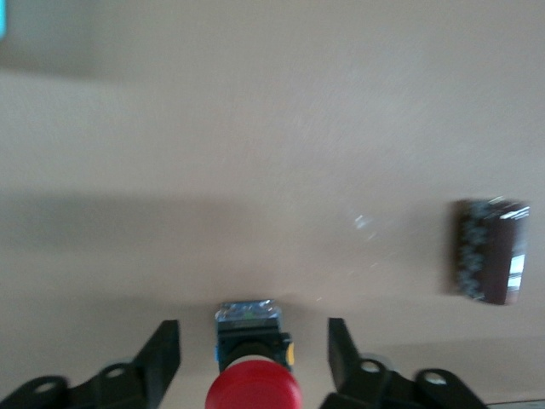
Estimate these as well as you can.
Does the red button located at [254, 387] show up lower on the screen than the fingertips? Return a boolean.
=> true
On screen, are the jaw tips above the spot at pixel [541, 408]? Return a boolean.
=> true
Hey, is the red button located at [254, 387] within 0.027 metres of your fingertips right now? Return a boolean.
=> false
